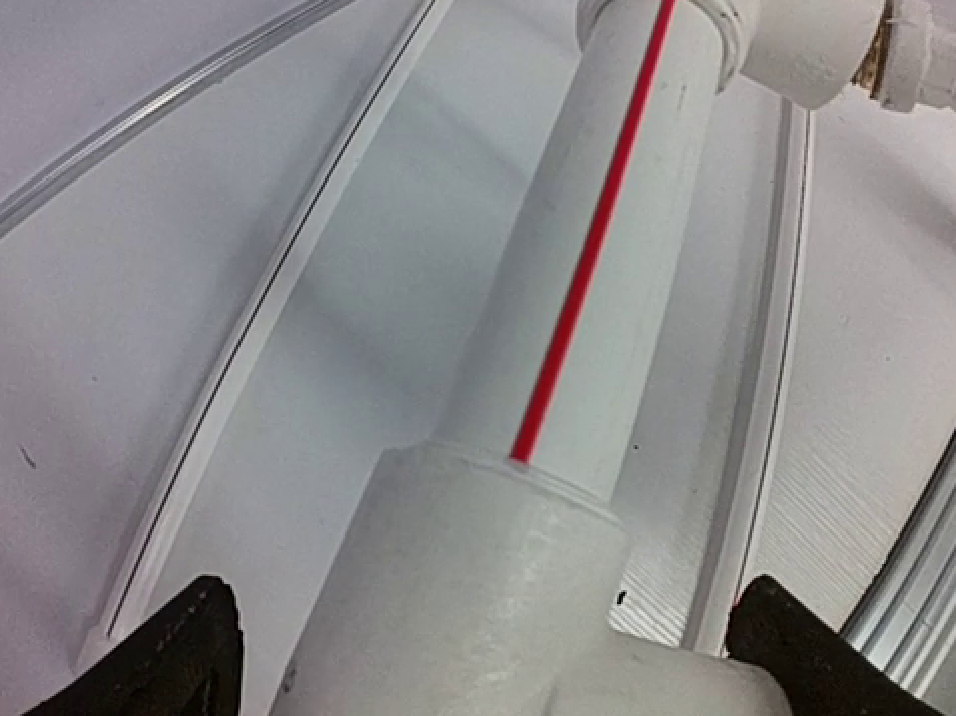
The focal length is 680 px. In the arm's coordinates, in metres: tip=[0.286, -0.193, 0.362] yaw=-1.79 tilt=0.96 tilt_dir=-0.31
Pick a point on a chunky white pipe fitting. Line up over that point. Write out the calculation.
Chunky white pipe fitting: at (457, 640)
Spot straight below the gripper: (493, 613)
Offset right in the image ≈ -0.007 m
Offset up in the image ≈ -0.004 m
Image right, in the arm's axes = (cos(yaw), sin(yaw)) = (cos(-1.79), sin(-1.79)) = (-0.217, -0.976)
Image up, in the arm's axes = (-sin(yaw), cos(yaw)) = (0.976, -0.217)
Move = offset right * image right + offset up * image up = -0.007 * (-0.217, -0.976) + (-0.004) * (0.976, -0.217) = (-0.002, 0.008) m
New position = tip + move = (0.286, -0.193) + (-0.002, 0.008) = (0.284, -0.185) m
Distance to move = sqrt((-0.002)^2 + 0.008^2) = 0.008 m
Already lined up (within 0.02 m)? 0.008 < 0.02, so yes
